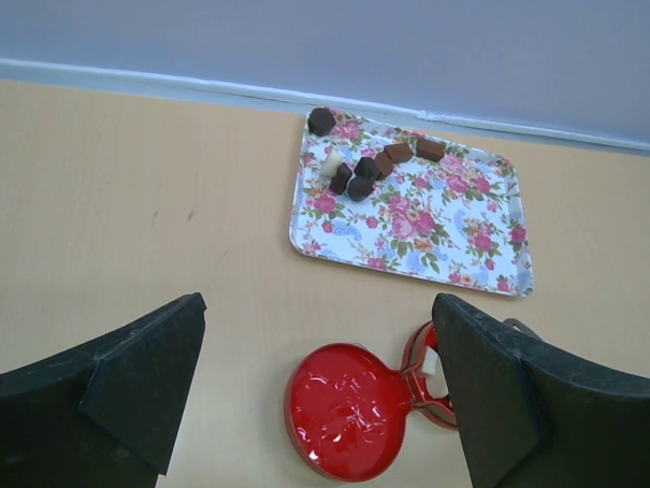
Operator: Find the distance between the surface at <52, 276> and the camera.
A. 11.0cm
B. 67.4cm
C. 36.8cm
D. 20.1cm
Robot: C. 36.8cm
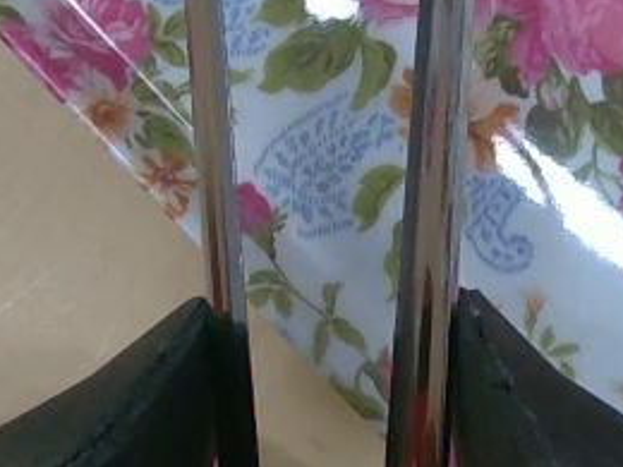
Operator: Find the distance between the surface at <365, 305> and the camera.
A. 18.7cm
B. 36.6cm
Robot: A. 18.7cm
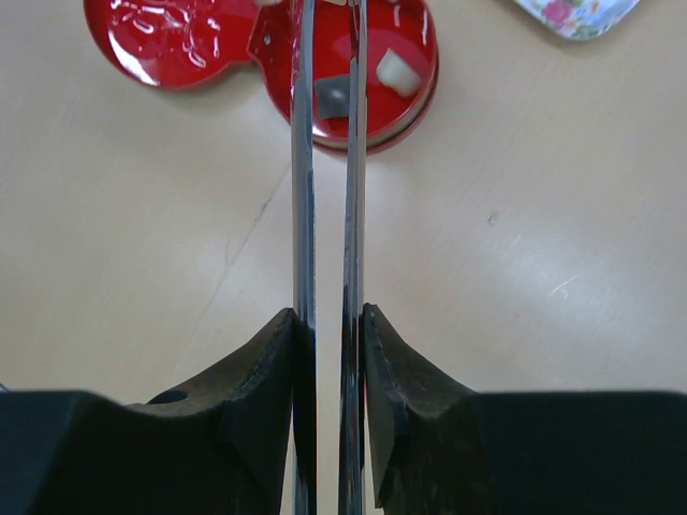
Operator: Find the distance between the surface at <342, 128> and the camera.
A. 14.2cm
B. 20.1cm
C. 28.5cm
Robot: C. 28.5cm
